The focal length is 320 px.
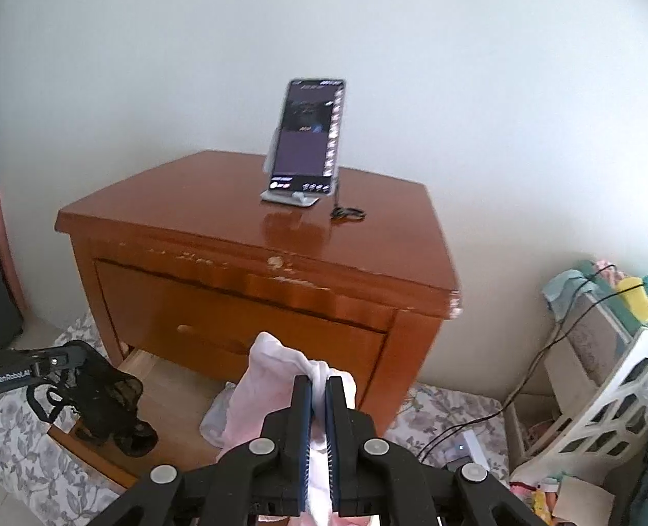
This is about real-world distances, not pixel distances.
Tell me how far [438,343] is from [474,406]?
21.3cm

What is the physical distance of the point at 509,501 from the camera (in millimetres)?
46

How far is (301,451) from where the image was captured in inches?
2.83

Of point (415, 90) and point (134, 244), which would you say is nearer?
point (134, 244)

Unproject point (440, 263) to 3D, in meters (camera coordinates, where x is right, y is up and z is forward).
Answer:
(0.110, 0.001, 0.287)

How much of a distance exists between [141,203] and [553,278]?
803 mm

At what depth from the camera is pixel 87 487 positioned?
1.235 ft

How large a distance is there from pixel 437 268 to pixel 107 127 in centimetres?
89.0

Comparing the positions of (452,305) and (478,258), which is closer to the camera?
(452,305)

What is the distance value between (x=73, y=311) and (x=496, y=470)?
1644 mm

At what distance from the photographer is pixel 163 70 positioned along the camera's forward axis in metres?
0.584

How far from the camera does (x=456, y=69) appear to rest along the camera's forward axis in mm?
483

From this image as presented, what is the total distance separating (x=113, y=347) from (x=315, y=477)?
0.468 meters

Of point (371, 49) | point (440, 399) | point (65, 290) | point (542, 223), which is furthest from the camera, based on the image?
point (65, 290)

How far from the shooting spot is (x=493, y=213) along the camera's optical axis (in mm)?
585

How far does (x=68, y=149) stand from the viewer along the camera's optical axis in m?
0.725

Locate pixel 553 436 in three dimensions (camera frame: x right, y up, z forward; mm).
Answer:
(534, -372, 501)

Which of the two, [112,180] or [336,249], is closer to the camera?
[336,249]

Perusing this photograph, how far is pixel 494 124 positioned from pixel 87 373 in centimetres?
72.1

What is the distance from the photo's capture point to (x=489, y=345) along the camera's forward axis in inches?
28.04

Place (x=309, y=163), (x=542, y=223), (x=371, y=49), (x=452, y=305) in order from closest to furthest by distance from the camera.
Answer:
(x=452, y=305)
(x=309, y=163)
(x=371, y=49)
(x=542, y=223)

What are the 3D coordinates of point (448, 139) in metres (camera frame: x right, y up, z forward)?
(0.238, 0.244, 0.548)

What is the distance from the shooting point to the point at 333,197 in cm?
41.7
